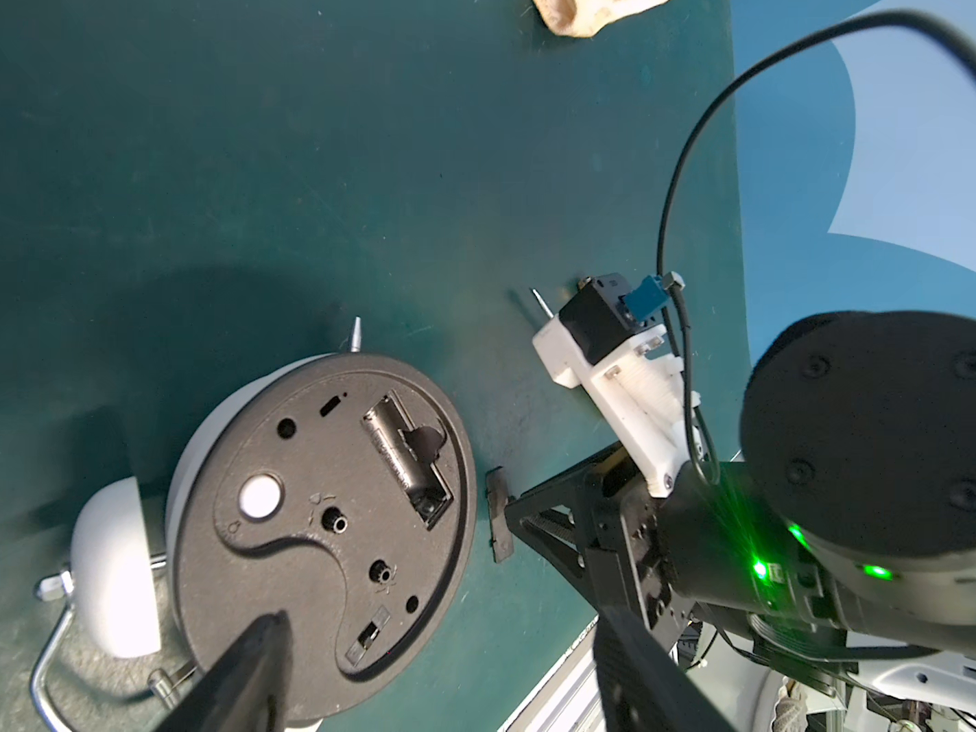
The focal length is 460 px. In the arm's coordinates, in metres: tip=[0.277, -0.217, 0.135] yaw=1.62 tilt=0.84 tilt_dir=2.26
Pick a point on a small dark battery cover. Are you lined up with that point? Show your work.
Small dark battery cover: pixel (498, 514)
Where the gripper would land if lowered vertically: (305, 519)
Gap right in the image ≈ 0.149 m
Gap up in the image ≈ -0.046 m
Image right, in the arm's axes = (cos(yaw), sin(yaw)) = (cos(1.62), sin(1.62)) = (-0.049, 0.999)
Image up, in the arm's axes = (-sin(yaw), cos(yaw)) = (-0.999, -0.049)
Move = gap right × image right + gap up × image up = 0.149 × (-0.049, 0.999) + (-0.046) × (-0.999, -0.049) = (0.039, 0.151) m
Goal = tip + move = (0.277, -0.217) + (0.039, 0.151) = (0.316, -0.066) m
Length of the move = √(0.039² + 0.151²) = 0.156 m
Lined up (within 0.02 m)? 0.156 ≥ 0.02, so no
